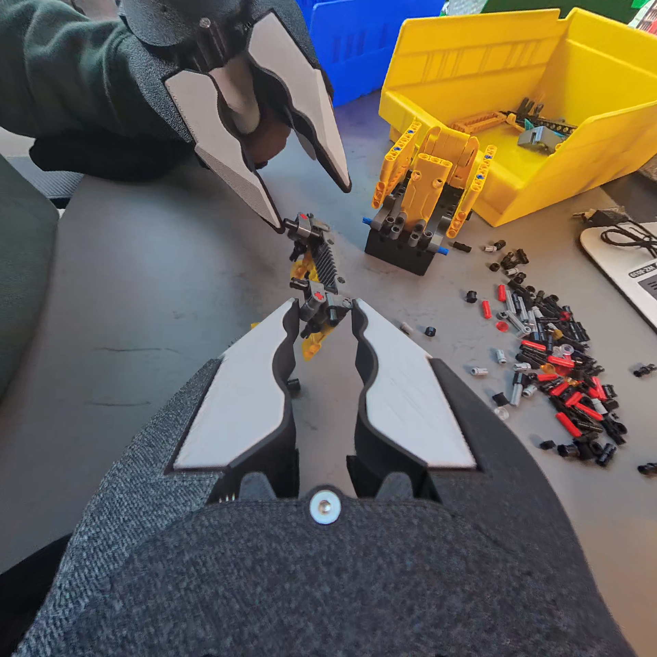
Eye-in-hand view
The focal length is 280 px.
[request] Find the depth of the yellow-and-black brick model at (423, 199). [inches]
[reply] 8.0 inches
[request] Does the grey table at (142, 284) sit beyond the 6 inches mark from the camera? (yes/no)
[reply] yes
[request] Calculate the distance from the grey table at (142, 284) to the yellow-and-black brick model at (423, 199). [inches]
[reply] 8.8 inches
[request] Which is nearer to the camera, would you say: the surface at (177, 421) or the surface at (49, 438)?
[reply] the surface at (177, 421)
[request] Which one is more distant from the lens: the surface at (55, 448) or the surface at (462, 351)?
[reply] the surface at (462, 351)
